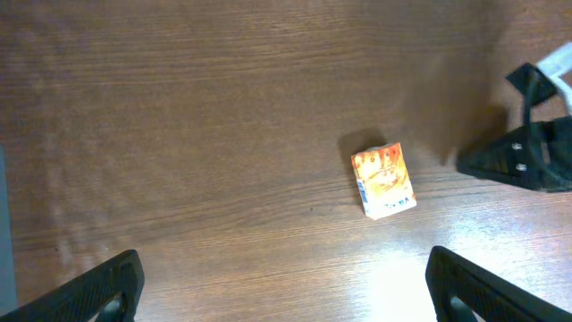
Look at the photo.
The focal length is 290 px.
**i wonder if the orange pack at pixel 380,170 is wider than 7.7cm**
No

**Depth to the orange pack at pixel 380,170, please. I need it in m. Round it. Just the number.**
0.31

